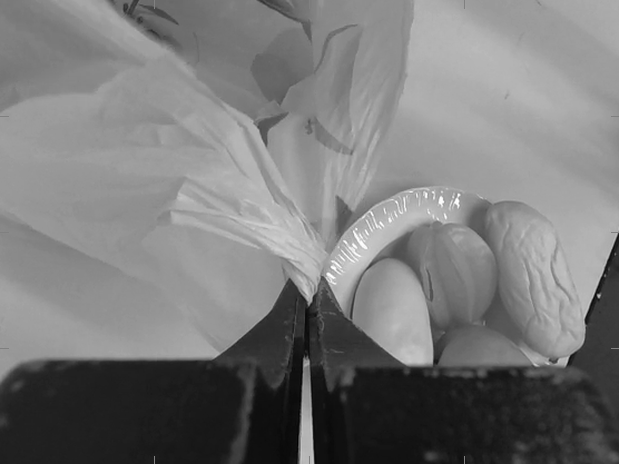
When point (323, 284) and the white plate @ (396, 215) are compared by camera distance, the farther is the white plate @ (396, 215).
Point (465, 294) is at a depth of 12 inches.
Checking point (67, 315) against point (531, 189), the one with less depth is point (67, 315).
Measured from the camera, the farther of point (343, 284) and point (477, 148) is point (477, 148).
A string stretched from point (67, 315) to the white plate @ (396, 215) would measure 10 inches.
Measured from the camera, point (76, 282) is 12 inches away.
